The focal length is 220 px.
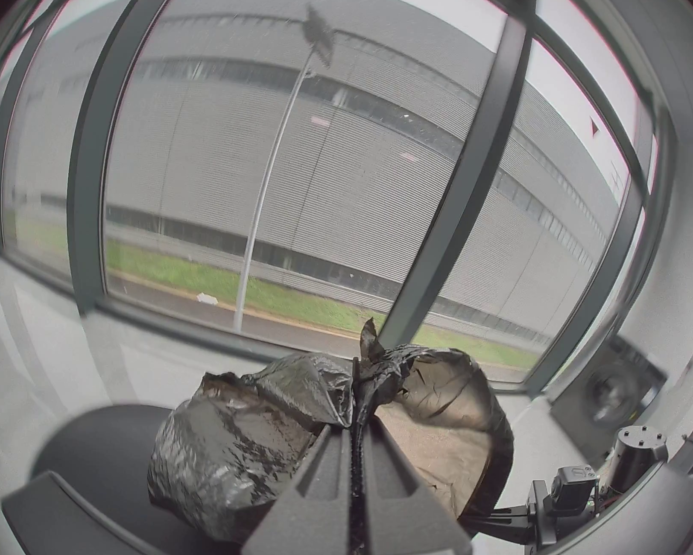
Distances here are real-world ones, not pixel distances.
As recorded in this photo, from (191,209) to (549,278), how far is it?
5.881 ft

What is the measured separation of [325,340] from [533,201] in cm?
118.1

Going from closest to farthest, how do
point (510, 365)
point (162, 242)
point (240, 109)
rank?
point (240, 109) < point (162, 242) < point (510, 365)

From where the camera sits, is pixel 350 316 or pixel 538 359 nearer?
pixel 350 316

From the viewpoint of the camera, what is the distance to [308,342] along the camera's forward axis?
101.1cm

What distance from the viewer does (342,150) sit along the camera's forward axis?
71.3 cm

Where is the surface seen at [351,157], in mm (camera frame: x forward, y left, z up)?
(724, -16, 419)

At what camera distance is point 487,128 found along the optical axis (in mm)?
623

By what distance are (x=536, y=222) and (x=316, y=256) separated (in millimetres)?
1040

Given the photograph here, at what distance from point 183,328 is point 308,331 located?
58.6cm

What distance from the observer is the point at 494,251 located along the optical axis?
881mm

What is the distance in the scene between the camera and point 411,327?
845mm

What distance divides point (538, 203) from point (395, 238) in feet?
2.391

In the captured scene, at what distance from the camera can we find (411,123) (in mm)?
693

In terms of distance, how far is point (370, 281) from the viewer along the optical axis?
0.918m

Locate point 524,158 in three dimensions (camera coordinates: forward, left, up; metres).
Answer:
(0.714, -0.744, 0.521)

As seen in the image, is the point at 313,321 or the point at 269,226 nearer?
the point at 269,226

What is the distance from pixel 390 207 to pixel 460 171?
307mm

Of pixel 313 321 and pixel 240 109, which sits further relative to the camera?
pixel 313 321

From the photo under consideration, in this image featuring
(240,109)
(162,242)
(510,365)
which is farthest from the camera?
(510,365)

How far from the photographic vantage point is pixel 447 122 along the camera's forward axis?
2.281ft

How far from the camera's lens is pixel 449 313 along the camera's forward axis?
38.99 inches

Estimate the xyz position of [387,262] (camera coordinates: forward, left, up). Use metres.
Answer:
(0.892, -0.165, 0.062)
